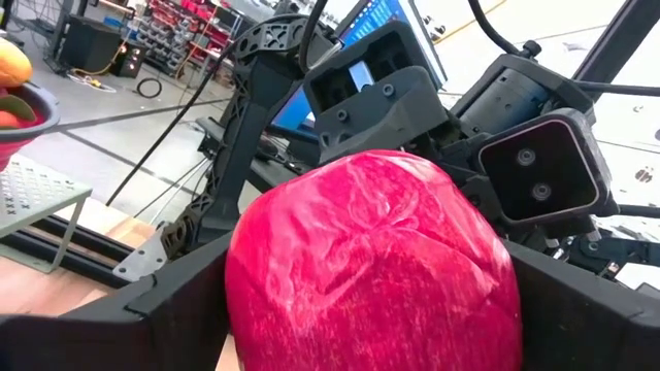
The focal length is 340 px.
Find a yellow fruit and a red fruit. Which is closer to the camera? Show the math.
Yellow fruit: pixel (17, 70), depth ≈ 35.5 cm
Red fruit: pixel (369, 278), depth ≈ 6.9 cm
Compare the depths: 6.9 < 35.5
Closer: red fruit
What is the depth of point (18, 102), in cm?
35.2
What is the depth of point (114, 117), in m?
3.178
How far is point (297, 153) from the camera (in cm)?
101.2
